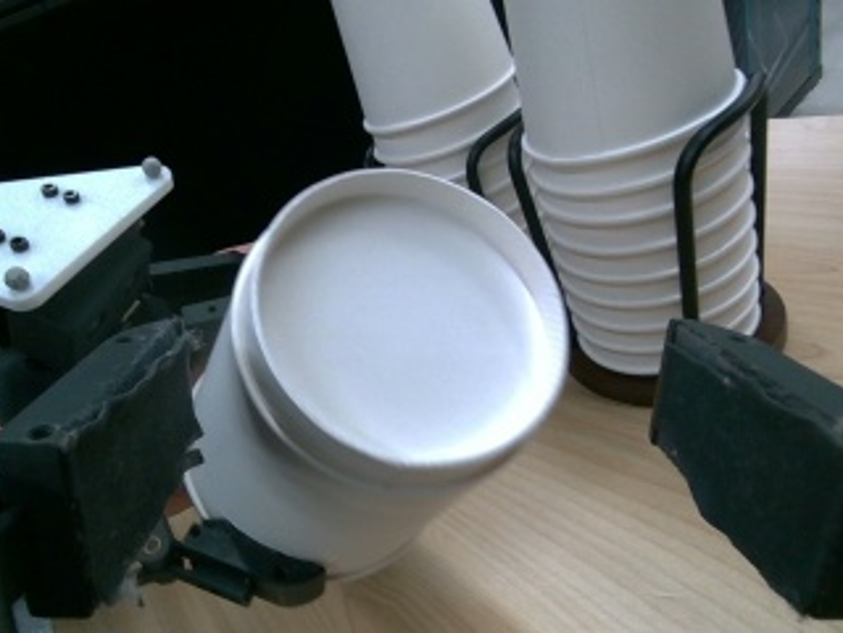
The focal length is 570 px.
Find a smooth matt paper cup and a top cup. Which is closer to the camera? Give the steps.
Smooth matt paper cup: at (378, 389), depth ≈ 10.4 cm
Top cup: at (625, 72), depth ≈ 20.0 cm
Compare the depths: 10.4 < 20.0
Closer to the camera: smooth matt paper cup
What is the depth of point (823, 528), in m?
0.064
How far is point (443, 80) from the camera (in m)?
0.279
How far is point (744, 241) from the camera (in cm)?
24.4
